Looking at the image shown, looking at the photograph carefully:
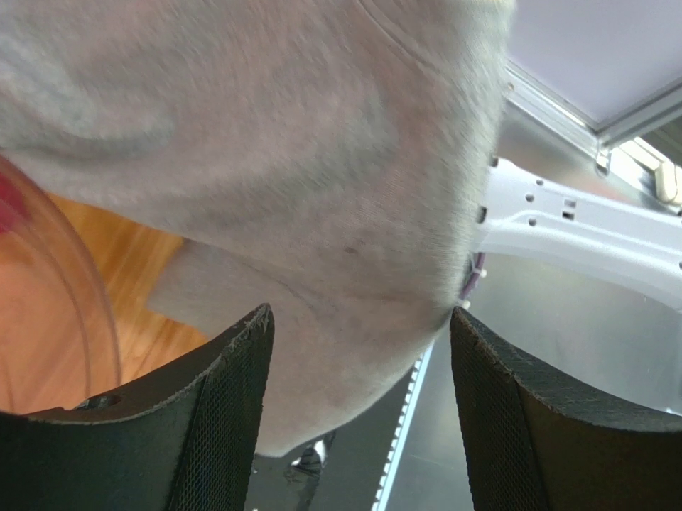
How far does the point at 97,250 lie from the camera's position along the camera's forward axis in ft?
1.227

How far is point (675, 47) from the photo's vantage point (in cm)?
48.8

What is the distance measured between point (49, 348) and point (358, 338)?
27.8cm

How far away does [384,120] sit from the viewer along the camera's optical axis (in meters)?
0.142

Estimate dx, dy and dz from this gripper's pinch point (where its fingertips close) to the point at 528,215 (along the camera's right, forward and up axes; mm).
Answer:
(126, 171, 49)

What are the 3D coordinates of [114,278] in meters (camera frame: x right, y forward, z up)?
(-0.179, 0.373, -0.018)

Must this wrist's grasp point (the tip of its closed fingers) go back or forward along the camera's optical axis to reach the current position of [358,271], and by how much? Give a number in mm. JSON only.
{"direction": "forward", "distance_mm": 21}

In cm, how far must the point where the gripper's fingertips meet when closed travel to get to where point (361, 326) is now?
3.1

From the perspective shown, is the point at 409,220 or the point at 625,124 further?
the point at 625,124

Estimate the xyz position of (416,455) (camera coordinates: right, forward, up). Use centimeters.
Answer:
(7.0, 42.1, -18.5)

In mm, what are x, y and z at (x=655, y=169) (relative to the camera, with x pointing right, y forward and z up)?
(461, 650, 127)

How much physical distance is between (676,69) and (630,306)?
0.285m

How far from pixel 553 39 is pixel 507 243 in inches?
13.78

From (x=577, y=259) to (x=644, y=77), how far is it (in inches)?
13.95

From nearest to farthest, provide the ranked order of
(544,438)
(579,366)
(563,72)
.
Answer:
(544,438) → (579,366) → (563,72)

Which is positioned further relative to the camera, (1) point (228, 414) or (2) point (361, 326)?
(2) point (361, 326)

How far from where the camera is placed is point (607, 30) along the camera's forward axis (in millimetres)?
504

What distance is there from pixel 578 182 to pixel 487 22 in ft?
1.800

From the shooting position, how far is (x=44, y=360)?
0.343 metres

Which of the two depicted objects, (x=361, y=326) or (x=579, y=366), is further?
(x=579, y=366)

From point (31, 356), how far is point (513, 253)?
0.364 m

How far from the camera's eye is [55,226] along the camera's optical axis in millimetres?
365

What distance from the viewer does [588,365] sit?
0.517 meters

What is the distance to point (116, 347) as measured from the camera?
0.855ft

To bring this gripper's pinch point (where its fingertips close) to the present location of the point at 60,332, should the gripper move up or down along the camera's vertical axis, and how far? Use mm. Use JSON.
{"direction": "down", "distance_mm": 37}

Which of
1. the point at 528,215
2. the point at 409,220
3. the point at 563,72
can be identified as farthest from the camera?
the point at 563,72

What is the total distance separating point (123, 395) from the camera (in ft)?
0.264
